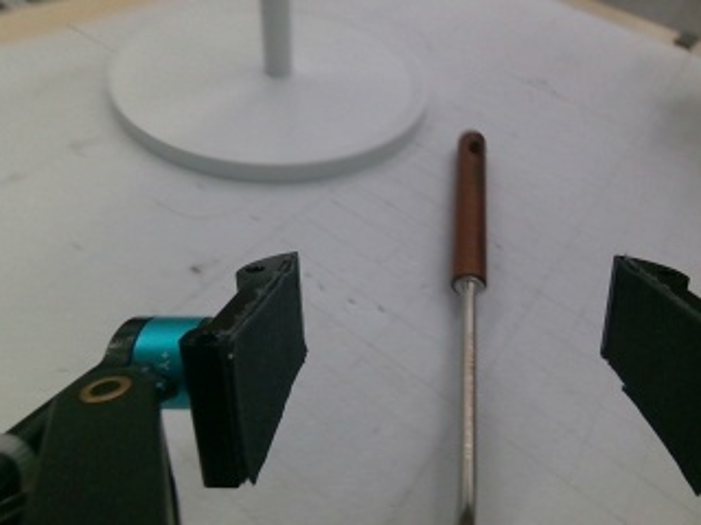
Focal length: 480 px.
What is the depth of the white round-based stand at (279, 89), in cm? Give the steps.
Actual size ≈ 19.8 cm
Opposite edges: (110, 89), (423, 89)
Size in the image = 423 - 110 = 313 px
Depth = focal length * actual size / size in the image = 480 * 19.8 / 313 = 30.4 cm
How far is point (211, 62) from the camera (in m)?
0.321
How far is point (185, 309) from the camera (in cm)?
21.0
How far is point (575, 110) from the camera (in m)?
0.368
